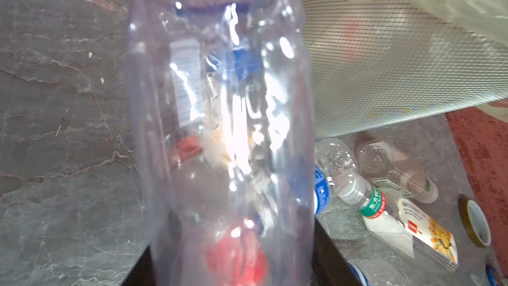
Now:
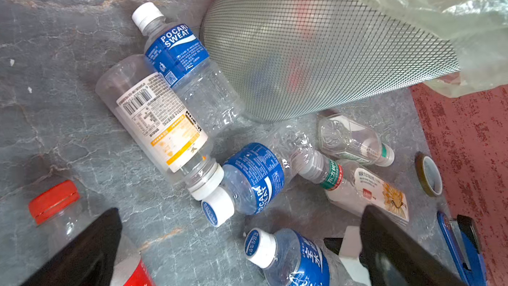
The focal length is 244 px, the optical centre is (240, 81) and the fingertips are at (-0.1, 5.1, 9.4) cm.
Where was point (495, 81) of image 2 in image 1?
out of view
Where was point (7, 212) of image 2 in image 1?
[74, 189]
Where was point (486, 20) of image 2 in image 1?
out of view
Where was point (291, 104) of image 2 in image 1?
[334, 121]
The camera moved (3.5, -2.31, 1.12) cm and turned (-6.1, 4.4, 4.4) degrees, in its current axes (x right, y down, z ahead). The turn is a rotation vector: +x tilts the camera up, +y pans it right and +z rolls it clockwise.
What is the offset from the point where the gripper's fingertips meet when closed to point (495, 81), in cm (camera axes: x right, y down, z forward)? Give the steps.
Match in image 1: out of view, so can't triangulate
Depth ≈ 16.5 cm
Right of the camera = (x − centre x) × depth ÷ focal length = (495 − 240) × 16.5 ÷ 244 = 17.2 cm
Down from the camera = (y − centre y) × depth ÷ focal length = (81 − 81) × 16.5 ÷ 244 = 0.0 cm
From the fingertips = (right, down, depth) − fingertips = (17.2, 0.0, 16.5) − (-0.1, 5.1, 9.4) = (17.3, -5.1, 7.1) cm
Between the fingers? no
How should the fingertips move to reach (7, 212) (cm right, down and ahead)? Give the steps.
Match in image 1: (74, 189)
Lens distortion: small
Corrected for the turn = (74, 189) rotated by (6.1, -4.4, -4.4) degrees = (61, 177)
Parallax in x = 61 − 7 = 54 px
Pixels from centre = 61 − 240 = -179 px
Depth = (focal length × move right − pixels from centre × move ahead) ÷ parallax = (244 × 3.5 − (-179) × 1.12) ÷ 54 = (854 − (-200.48)) ÷ 54 = 1054.48 ÷ 54 = 19.5 cm
Right of the camera ≈ -18.7 cm
Down from the camera ≈ 9.9 cm
From the fingertips = (right, down, depth) − fingertips = (-18.7, 9.9, 19.5) − (-0.1, 5.1, 9.4) = (-18.6, 4.8, 10.1) cm
Between the fingers? no
